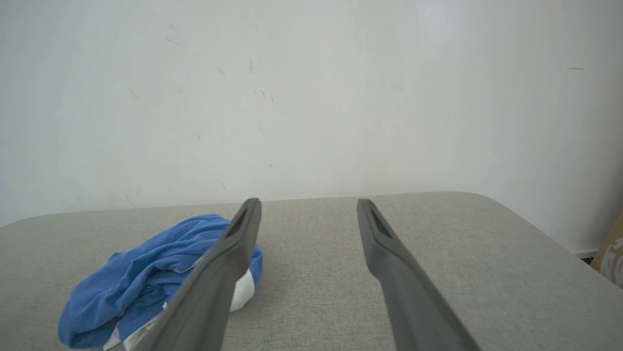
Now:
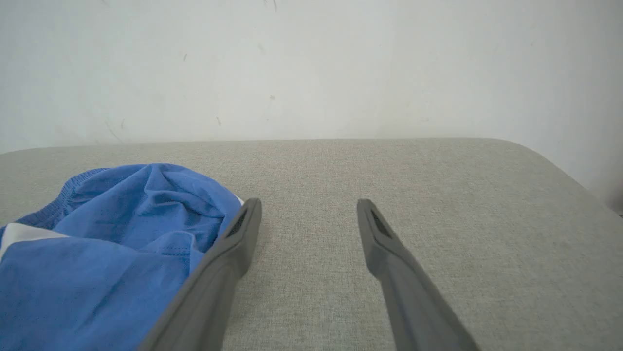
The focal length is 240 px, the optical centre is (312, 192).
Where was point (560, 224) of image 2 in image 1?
[508, 258]
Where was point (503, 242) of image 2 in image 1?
[458, 275]
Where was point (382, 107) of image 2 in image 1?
[362, 170]
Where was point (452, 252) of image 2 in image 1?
hidden
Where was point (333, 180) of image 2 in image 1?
[321, 231]
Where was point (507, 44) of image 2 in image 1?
[454, 117]
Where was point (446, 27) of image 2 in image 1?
[404, 109]
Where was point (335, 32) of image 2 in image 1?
[319, 116]
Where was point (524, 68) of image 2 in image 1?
[473, 134]
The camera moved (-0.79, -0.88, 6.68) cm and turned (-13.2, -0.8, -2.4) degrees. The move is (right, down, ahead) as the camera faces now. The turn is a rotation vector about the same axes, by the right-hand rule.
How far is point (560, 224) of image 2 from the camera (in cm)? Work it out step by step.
In image 1: (508, 258)
Lens distortion: too large to triangulate
Depth by eye: about 23.4 cm
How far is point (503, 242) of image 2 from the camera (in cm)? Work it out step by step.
In image 1: (458, 275)
Lens distortion: small
Corrected for the turn = (458, 275) rotated by (13.2, 0.8, 2.4) degrees = (452, 223)
Parallax in x = 452 - 503 = -51 px
Pixels from centre = 452 - 312 = 140 px
Depth = (focal length * move right - pixels from centre * move ahead) / parallax = (240 * (-0.79) - 140 * 6.68) / (-51) = (-189.6 - 935.2) / (-51) = -1124.8 / (-51) = 22.1 cm
